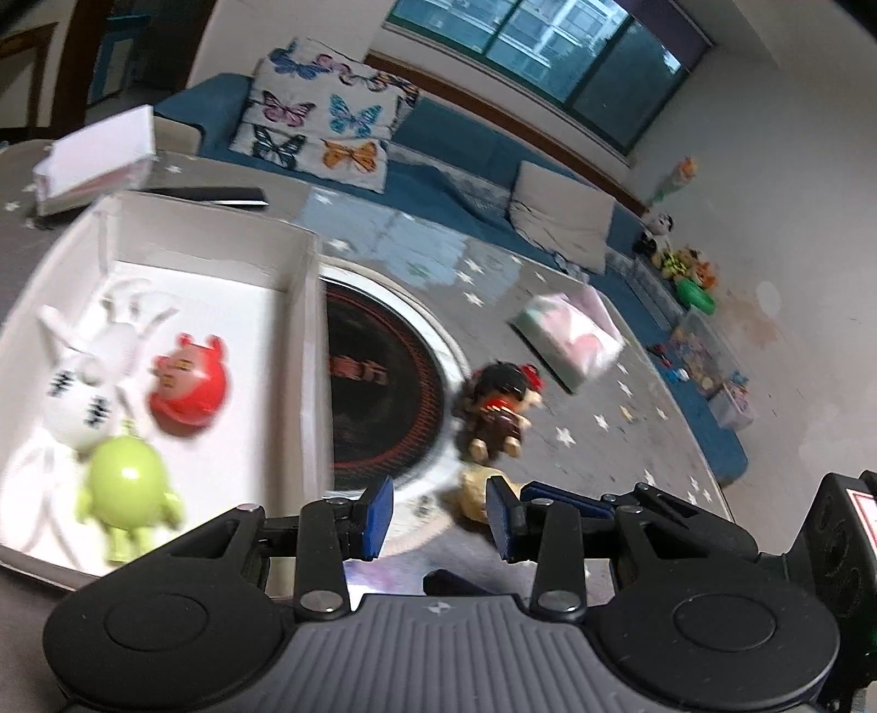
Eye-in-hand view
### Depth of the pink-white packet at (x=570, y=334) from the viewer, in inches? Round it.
It's about 19 inches away.

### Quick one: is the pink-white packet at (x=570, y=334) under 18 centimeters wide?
yes

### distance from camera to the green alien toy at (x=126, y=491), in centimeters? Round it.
The green alien toy at (x=126, y=491) sits about 15 centimeters away.

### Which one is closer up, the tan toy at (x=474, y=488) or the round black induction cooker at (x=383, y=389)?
Going with the tan toy.

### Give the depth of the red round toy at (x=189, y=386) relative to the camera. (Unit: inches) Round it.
It's about 8 inches away.

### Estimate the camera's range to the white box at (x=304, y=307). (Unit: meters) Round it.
About 0.26 meters.

